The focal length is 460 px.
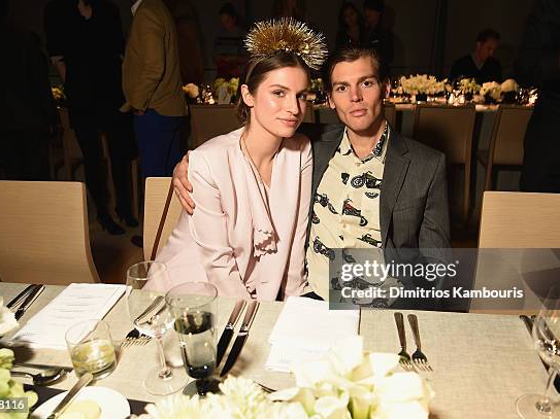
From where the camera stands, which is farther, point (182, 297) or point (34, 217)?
point (34, 217)

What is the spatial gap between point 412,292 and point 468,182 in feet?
7.19

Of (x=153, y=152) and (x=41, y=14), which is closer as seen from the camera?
(x=153, y=152)

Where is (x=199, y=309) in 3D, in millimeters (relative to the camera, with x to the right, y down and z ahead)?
(-171, 213, 976)

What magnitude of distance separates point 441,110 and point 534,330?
2.87 m

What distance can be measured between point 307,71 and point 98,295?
3.48 feet

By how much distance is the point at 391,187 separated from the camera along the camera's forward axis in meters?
1.72

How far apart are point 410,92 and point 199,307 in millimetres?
4033

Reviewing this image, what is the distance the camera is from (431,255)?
1.80 meters

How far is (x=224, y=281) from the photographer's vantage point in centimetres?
173

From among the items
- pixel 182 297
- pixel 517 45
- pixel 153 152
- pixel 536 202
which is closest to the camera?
pixel 182 297

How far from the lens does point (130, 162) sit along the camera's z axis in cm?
415

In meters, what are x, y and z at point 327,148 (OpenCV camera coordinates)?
(0.19, -0.25, 1.88)

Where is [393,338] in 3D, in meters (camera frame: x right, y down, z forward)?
(0.29, 0.33, 1.18)

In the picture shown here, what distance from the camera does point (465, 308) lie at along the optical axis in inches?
82.7

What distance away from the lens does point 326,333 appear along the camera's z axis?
3.84ft

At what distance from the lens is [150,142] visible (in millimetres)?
3736

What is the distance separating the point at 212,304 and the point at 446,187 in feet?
3.65

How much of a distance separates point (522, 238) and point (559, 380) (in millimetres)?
805

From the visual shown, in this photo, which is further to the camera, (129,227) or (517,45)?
(517,45)

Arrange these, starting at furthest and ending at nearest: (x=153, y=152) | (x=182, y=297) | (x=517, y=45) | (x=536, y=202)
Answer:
(x=517, y=45), (x=153, y=152), (x=536, y=202), (x=182, y=297)

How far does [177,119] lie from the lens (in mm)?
3783

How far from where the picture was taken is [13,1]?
26.3 feet
